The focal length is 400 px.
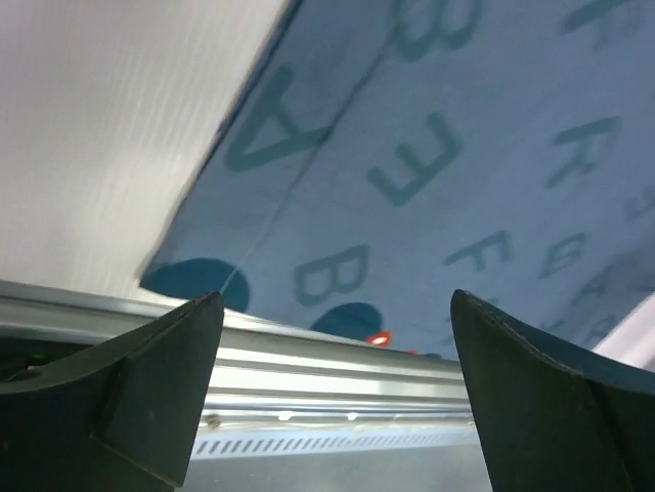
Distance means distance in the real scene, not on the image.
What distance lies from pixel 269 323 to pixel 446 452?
421 millimetres

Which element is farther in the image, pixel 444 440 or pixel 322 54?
pixel 444 440

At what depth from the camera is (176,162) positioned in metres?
0.210

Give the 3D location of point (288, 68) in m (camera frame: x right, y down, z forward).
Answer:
(-0.023, -0.092, 0.206)

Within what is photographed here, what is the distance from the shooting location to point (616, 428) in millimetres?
60

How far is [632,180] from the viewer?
380 millimetres

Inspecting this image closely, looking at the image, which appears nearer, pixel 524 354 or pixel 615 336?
pixel 524 354

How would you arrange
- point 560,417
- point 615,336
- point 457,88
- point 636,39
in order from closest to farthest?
point 560,417, point 457,88, point 636,39, point 615,336

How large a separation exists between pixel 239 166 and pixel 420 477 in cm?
56.3

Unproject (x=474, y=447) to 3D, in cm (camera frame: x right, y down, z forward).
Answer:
(21.7, 30.7, 60.6)

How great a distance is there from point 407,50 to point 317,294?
17.4 cm

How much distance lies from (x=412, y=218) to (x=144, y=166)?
182 mm

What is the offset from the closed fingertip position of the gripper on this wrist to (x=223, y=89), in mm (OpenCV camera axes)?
(-56, -98, 51)

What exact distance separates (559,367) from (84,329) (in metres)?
0.254

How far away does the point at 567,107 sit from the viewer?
293 mm

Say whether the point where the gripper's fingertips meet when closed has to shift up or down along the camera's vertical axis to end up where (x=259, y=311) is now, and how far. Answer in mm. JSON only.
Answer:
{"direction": "down", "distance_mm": 27}

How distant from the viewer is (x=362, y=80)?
0.224 m

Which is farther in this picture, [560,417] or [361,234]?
[361,234]

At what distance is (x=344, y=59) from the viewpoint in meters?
0.214

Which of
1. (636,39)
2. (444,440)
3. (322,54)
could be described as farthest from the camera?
(444,440)

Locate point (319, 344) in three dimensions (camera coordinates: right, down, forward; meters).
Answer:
(-0.011, 0.083, 0.339)

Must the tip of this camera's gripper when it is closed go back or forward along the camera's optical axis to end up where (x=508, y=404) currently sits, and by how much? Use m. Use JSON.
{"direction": "back", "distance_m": 0.050}

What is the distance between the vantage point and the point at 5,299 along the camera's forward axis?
215 mm

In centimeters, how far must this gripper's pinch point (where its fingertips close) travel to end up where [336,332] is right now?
19.3

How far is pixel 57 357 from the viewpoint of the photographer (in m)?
0.237

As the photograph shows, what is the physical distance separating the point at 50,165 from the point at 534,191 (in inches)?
13.16

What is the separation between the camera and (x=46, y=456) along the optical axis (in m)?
0.063
